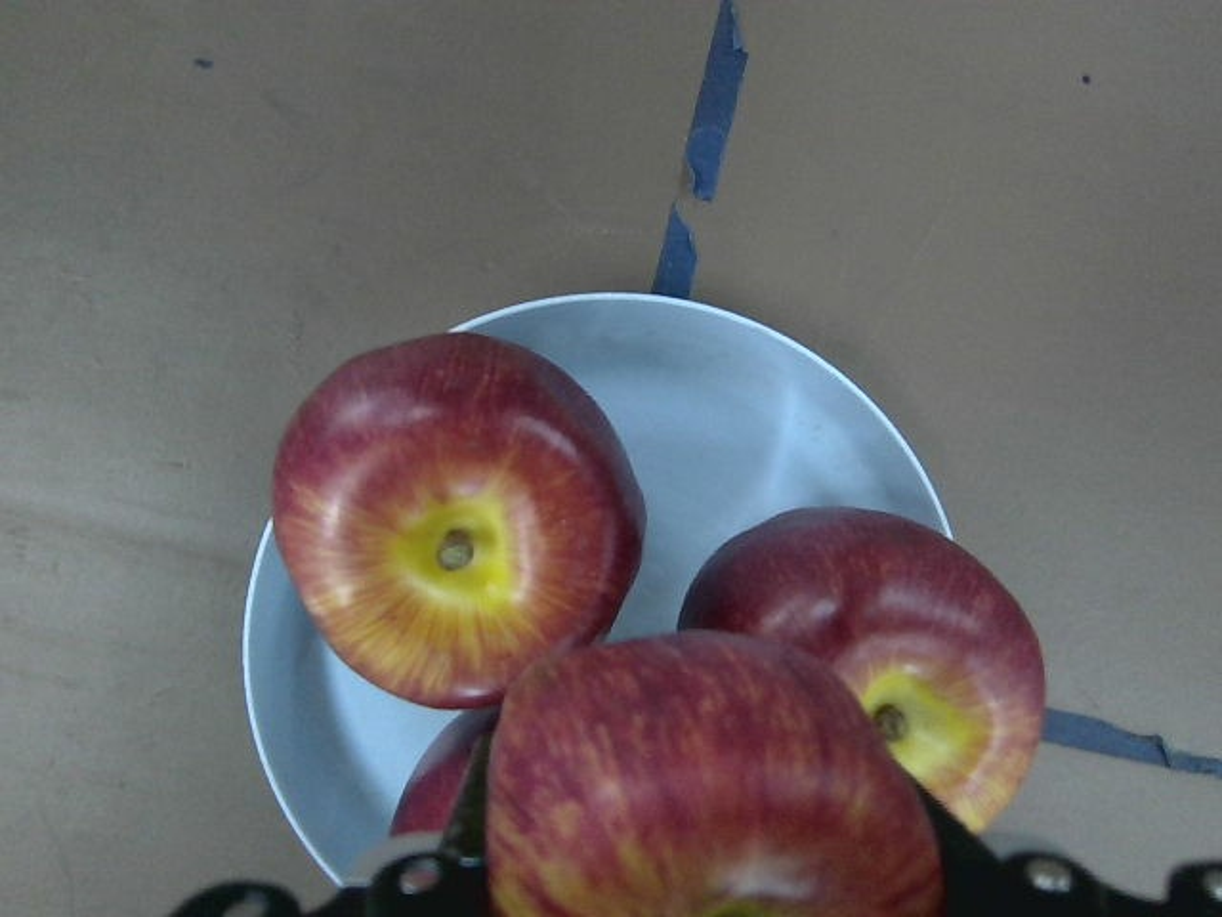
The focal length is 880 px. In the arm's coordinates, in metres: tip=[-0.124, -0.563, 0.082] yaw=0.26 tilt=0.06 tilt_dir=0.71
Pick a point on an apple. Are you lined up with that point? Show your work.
Apple: pixel (707, 774)
Going straight down, the gripper lands at: (644, 649)
Offset right in the picture ≈ -0.004 m
Offset up in the picture ≈ 0.025 m (measured in the arm's xy plane; from this camera angle, the point appears below the landing spot)
Picture right, in the arm's axes = (cos(yaw), sin(yaw)) = (cos(0.26), sin(0.26)) = (0.966, 0.257)
Picture up, in the arm's axes = (-sin(yaw), cos(yaw)) = (-0.257, 0.966)
Move = offset right × picture right + offset up × picture up = -0.004 × (0.966, 0.257) + 0.025 × (-0.257, 0.966) = (-0.010, 0.023) m
New position = tip + move = (-0.124, -0.563) + (-0.010, 0.023) = (-0.134, -0.540) m
Length of the move = √((-0.010)² + 0.023²) = 0.025 m
Lined up (within 0.02 m)? 0.025 ≥ 0.02, so no
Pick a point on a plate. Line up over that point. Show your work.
Plate: pixel (764, 390)
Going straight down, the gripper lands at: (644, 649)
Offset right in the picture ≈ 0.030 m
Offset up in the picture ≈ 0.072 m
Picture right, in the arm's axes = (cos(yaw), sin(yaw)) = (cos(0.26), sin(0.26)) = (0.966, 0.257)
Picture up, in the arm's axes = (-sin(yaw), cos(yaw)) = (-0.257, 0.966)
Move = offset right × picture right + offset up × picture up = 0.030 × (0.966, 0.257) + 0.072 × (-0.257, 0.966) = (0.010, 0.077) m
New position = tip + move = (-0.124, -0.563) + (0.010, 0.077) = (-0.114, -0.486) m
Length of the move = √(0.010² + 0.077²) = 0.078 m
Lined up to begin with (within 0.02 m)? 0.078 ≥ 0.02, so no
